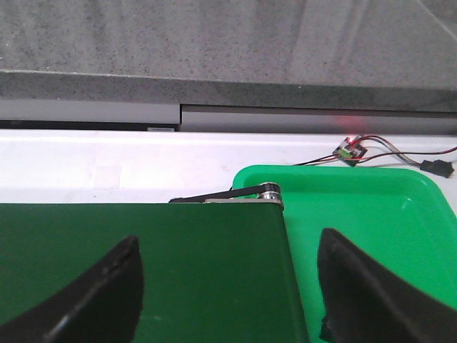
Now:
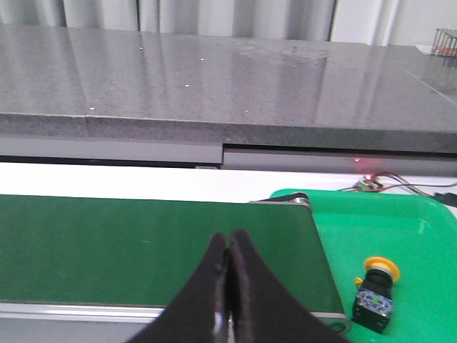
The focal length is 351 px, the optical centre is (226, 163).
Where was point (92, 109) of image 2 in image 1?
[1, 59]
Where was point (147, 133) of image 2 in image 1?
[79, 91]
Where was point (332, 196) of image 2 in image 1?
[306, 175]
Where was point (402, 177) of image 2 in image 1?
[390, 142]
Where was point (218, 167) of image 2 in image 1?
[176, 129]
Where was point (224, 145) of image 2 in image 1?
[181, 105]
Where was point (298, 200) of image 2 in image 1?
[267, 195]
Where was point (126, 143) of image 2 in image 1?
[55, 103]
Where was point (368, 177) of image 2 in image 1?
[351, 140]
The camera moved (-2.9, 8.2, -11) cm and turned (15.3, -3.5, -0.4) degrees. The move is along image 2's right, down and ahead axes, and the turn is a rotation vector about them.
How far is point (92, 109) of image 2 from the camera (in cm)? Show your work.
Same point in image 1: (1, 59)
Lens distortion: small
Corrected for the turn = (1, 59) rotated by (-15.3, 3.5, 0.4) degrees = (39, 156)
Parallax in x = 39 - 92 = -53 px
Pixels from centre = 39 - 226 = -187 px
Depth = (focal length * move right - pixels from centre * move ahead) / parallax = (351 * (-2.9) - (-187) * (-11)) / (-53) = (-1017.9 - 2057) / (-53) = -3074.9 / (-53) = 58.0 cm
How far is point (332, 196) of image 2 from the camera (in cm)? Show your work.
Same point in image 1: (306, 175)
Lens distortion: small
Corrected for the turn = (306, 175) rotated by (-15.3, 3.5, 0.4) degrees = (333, 274)
Parallax in y = 274 - 196 = 78 px
Pixels from centre = 274 - 163 = 111 px
Depth = (focal length * move down - pixels from centre * move ahead) / parallax = (351 * 8.2 - 111 * (-11)) / 78 = (2878.2 - (-1221)) / 78 = 4099.2 / 78 = 52.6 cm
